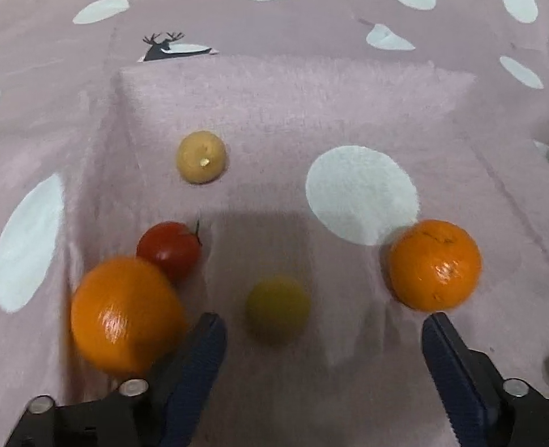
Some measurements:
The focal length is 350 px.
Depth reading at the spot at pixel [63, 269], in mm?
Around 121mm.
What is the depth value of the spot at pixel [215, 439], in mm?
Around 118mm.
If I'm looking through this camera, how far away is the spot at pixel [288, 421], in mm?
Around 125mm.
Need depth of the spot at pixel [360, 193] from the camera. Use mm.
Around 194mm.
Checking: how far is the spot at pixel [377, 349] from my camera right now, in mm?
Around 143mm.
